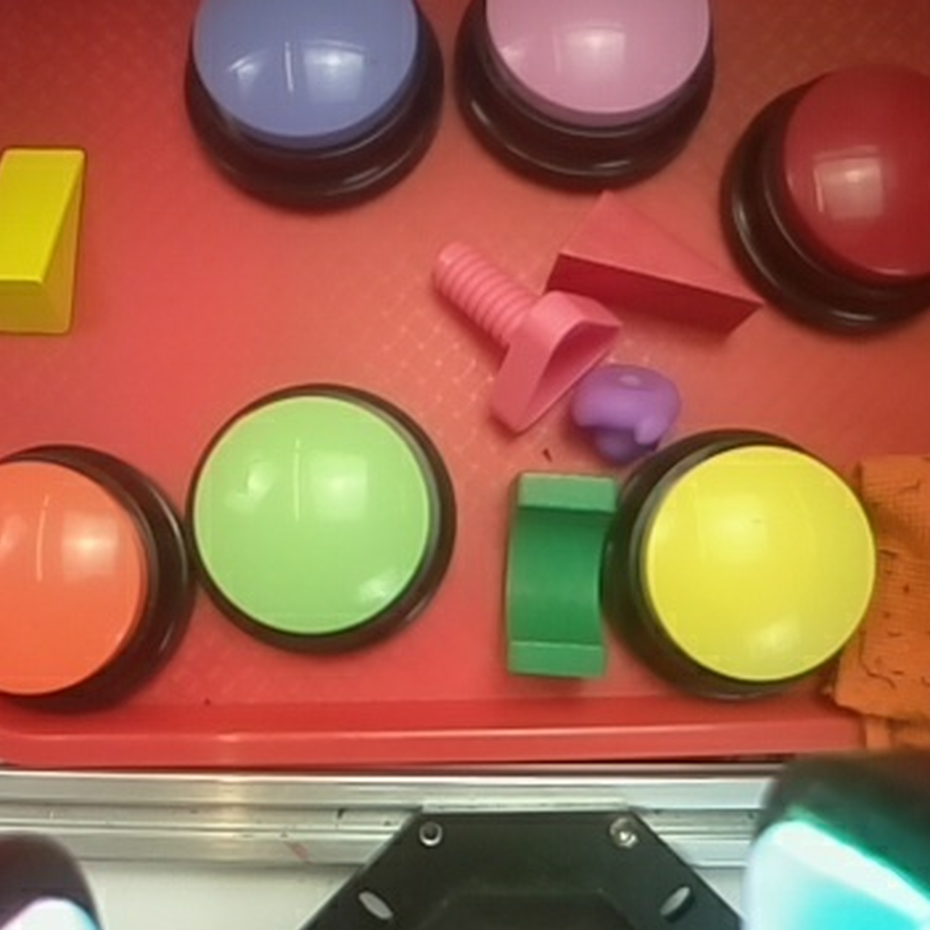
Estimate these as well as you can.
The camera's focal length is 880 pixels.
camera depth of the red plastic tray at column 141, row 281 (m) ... 0.291
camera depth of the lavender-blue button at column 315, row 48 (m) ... 0.261
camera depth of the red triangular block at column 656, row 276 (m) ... 0.263
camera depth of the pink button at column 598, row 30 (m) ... 0.262
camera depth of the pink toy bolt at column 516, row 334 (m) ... 0.261
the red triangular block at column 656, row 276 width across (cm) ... 2.7
